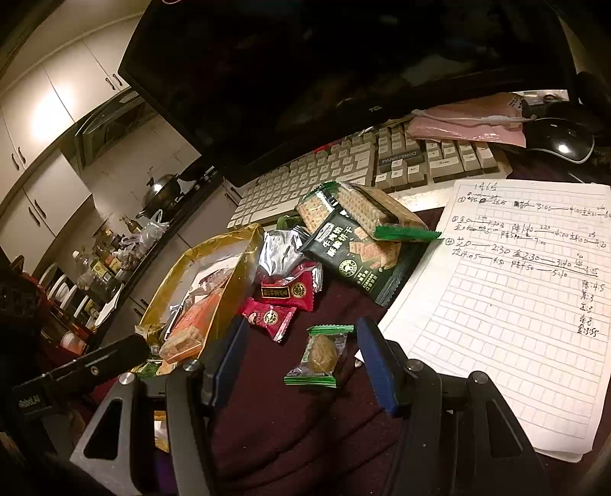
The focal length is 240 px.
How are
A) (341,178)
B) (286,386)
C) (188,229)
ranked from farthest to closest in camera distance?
(188,229) > (341,178) > (286,386)

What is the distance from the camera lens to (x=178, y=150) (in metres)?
1.431

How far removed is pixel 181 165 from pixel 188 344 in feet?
5.465

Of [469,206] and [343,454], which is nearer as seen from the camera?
[343,454]

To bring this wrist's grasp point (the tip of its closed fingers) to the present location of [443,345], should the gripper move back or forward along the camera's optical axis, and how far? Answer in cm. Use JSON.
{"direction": "back", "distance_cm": 2.1}

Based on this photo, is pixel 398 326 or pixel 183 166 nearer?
pixel 398 326

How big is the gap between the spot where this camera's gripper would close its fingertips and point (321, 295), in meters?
0.071

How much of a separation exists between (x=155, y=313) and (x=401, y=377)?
0.359 metres

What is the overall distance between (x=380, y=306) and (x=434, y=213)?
9.8 centimetres

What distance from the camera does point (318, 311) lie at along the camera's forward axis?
7.39 inches

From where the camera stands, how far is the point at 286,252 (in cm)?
22.9

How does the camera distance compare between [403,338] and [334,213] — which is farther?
[334,213]

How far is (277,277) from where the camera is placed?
22.4 centimetres

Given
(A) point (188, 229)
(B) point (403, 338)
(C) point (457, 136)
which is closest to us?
(B) point (403, 338)

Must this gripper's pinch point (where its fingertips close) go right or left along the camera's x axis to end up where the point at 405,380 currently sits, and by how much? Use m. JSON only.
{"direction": "right", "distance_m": 0.035}

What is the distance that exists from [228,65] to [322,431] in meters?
0.453

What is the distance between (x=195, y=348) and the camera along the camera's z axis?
0.599 feet

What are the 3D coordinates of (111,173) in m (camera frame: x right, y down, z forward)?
(-1.237, -0.549, 1.072)

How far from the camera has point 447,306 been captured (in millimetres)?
122

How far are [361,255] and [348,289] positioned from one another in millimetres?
30

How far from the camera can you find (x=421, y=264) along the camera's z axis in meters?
0.156

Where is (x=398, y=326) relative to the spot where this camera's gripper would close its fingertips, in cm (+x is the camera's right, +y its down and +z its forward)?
(5.9, 0.6, 0.7)

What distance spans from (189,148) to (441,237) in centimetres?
183.6

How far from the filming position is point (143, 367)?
21.9 cm

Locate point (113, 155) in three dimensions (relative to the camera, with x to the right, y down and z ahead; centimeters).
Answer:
(-125.2, -68.1, 106.9)

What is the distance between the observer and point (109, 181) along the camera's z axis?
1065mm

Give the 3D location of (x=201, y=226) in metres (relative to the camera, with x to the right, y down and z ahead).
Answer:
(-0.503, -0.158, 1.088)
